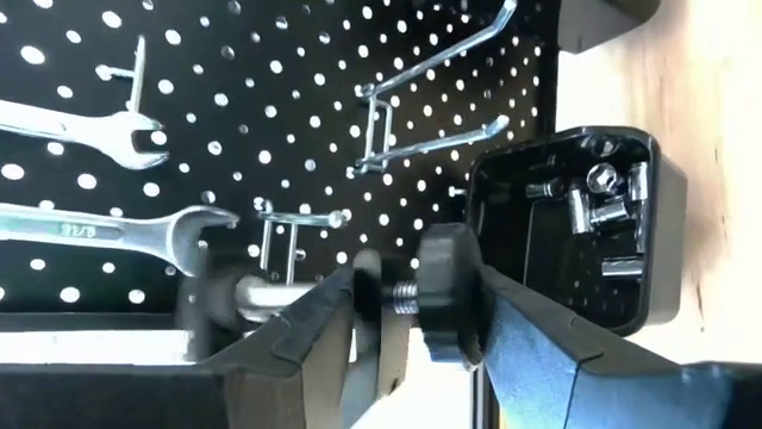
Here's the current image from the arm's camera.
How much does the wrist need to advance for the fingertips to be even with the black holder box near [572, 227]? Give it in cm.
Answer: About 11.7 cm along the axis.
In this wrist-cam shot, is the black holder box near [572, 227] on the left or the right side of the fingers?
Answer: Easy: right.
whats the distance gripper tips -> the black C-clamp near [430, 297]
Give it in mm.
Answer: That's about 18 mm.
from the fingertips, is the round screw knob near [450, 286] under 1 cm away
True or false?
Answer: false
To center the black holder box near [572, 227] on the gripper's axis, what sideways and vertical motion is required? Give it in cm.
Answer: It's 10.2 cm right and 2.8 cm down in the gripper's frame.
